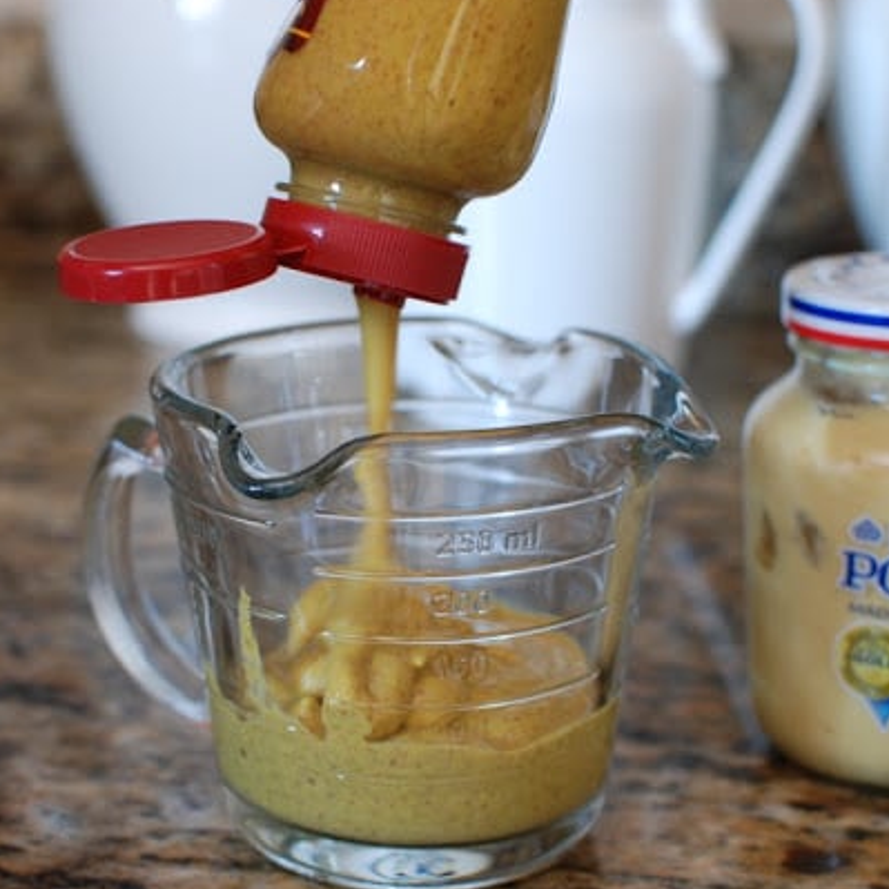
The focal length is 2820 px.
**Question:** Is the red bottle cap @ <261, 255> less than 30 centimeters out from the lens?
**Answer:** no

